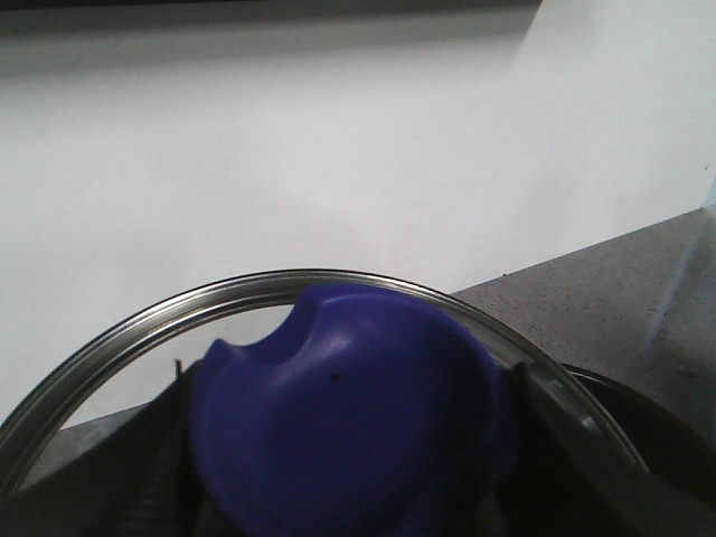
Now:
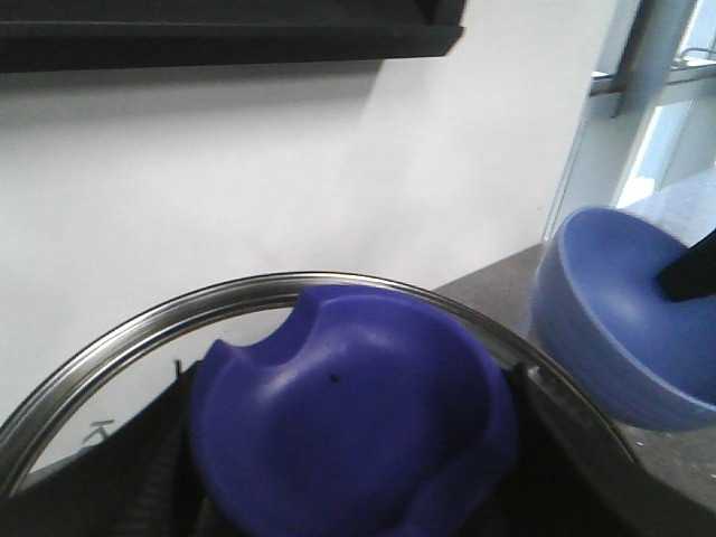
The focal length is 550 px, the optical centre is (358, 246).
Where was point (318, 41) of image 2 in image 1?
out of view
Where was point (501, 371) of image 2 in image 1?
on the gripper
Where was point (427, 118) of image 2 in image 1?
[589, 61]
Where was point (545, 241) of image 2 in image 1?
[708, 205]
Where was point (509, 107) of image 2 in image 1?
[684, 50]
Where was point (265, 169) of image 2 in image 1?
[413, 117]
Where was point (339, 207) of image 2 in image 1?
[484, 159]
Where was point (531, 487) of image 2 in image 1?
on the gripper
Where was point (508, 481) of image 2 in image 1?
on the gripper
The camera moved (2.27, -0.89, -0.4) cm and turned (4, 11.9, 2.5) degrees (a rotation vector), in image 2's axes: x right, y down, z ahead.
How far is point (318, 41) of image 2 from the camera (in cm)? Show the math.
Match in image 1: out of view, so can't triangulate
Depth ≈ 34.0 cm
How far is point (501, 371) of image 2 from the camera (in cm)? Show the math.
Match in image 1: it moves with the camera, so can't triangulate
Depth ≈ 10.4 cm
